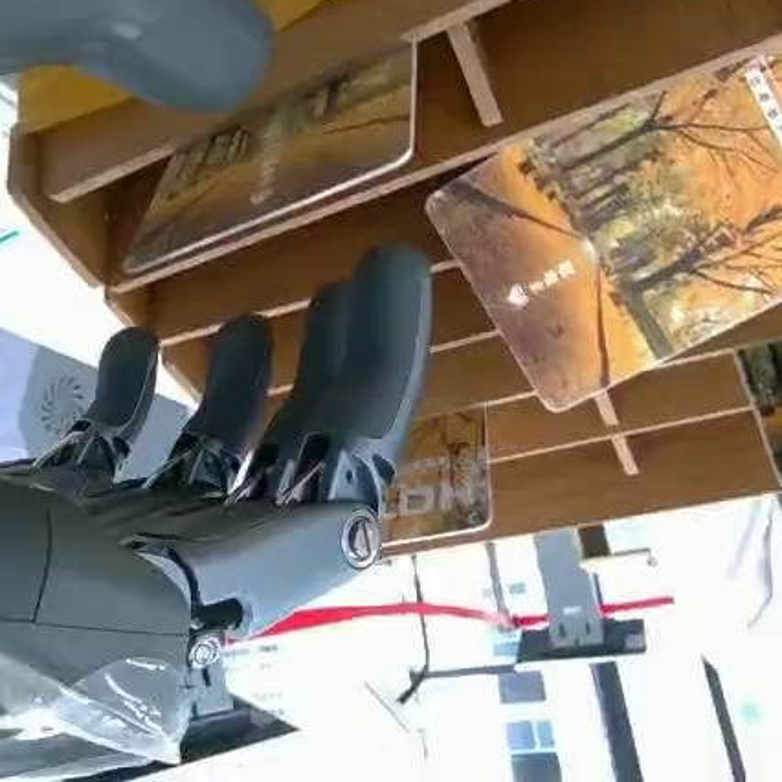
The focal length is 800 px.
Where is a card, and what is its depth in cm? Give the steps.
Pixel: (637, 226)
Edge pixels: (650, 94), (756, 312)
Apparent span = sqrt((756 - 650)**2 + (312 - 94)**2) = 242 px
True span ~ 4.7 cm
Depth = focal length * true span / apparent span = 800 * 4.7 / 242 = 15.5 cm
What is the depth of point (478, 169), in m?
0.15
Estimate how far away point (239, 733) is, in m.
1.16
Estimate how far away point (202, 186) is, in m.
0.15
